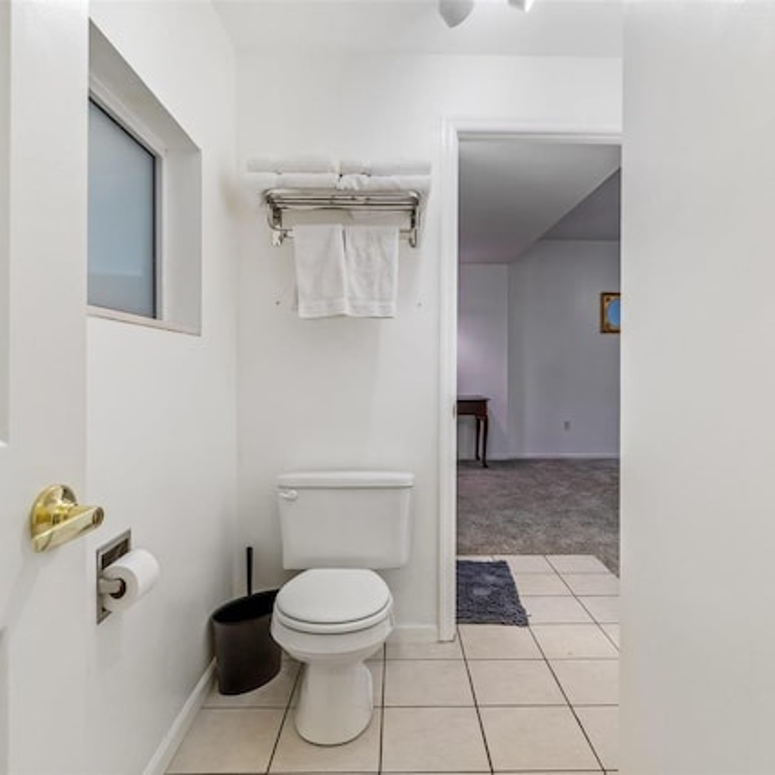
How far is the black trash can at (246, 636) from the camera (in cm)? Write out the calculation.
Edges: (246, 595), (246, 693)
Real size ≈ 33.1 cm
Apparent size = 693 − 595 = 98 px
Focal length ≈ 490 px
Distance from the camera = focal length × real size / apparent size = 490 × 33.1 / 98 = 165.5 cm
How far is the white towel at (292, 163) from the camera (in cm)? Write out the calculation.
Edges: (247, 164), (338, 164)
Real size ≈ 32.3 cm
Apparent size = 338 − 247 = 91 px
Distance from the camera = focal length × real size / apparent size = 490 × 32.3 / 91 = 173.9 cm
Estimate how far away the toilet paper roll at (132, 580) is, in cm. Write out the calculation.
Edges: (102, 602), (158, 562)
Real size ≈ 15.0 cm
Apparent size = √((158 − 102)² + (602 − 562)²) = 69 px
Distance from the camera = focal length × real size / apparent size = 490 × 15.0 / 69 = 106.5 cm
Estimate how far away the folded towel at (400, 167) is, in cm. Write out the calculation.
Edges: (371, 168), (430, 167)
Real size ≈ 21.4 cm
Apparent size = √((430 − 371)² + (168 − 167)²) = 59 px
Distance from the camera = focal length × real size / apparent size = 490 × 21.4 / 59 = 177.7 cm
